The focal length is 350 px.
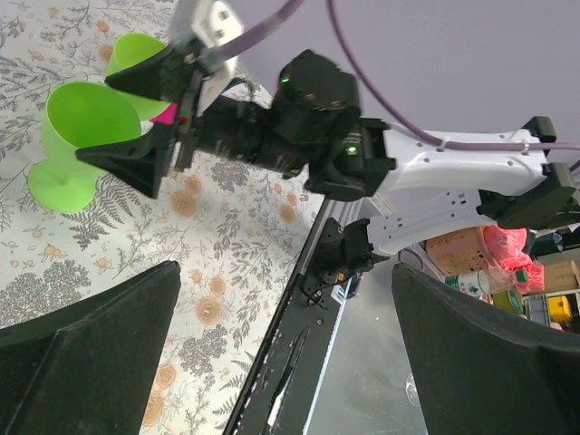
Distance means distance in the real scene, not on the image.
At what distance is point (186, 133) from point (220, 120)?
0.040 m

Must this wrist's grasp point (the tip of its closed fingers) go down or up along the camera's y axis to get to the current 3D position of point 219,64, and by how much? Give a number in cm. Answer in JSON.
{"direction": "up", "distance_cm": 12.9}

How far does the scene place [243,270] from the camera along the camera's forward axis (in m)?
0.601

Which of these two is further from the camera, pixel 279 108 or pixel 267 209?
pixel 267 209

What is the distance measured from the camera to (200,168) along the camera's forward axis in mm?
610

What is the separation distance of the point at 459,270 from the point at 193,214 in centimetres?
79.2

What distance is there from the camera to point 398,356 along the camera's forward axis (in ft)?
2.637

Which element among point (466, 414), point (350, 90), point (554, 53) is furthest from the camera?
point (554, 53)

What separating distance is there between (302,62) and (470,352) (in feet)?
0.822

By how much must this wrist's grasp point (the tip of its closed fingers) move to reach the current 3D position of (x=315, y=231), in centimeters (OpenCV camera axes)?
(5.4, 0.1, 60.0)

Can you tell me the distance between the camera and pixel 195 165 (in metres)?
0.605

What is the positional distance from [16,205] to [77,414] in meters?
0.444

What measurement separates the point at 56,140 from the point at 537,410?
38.2cm

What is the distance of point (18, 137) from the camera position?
44.1 cm

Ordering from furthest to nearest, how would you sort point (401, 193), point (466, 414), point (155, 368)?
1. point (401, 193)
2. point (155, 368)
3. point (466, 414)

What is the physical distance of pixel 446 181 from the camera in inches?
15.08

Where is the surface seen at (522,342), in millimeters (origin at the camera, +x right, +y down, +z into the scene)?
(45, 24, 68)

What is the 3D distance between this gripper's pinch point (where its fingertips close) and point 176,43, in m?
0.180

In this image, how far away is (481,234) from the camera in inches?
36.73

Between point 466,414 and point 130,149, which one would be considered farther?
point 130,149

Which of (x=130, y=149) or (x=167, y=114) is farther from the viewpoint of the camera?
(x=167, y=114)

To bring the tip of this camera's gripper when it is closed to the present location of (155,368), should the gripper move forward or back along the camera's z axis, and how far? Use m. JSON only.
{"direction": "back", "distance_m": 0.025}

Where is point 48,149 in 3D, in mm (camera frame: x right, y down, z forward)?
(-239, -72, 341)

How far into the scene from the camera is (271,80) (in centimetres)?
81.3

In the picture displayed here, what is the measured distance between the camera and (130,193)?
51.4 centimetres

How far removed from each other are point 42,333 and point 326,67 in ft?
0.887

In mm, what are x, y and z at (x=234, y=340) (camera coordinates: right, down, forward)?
(-91, 184, 549)
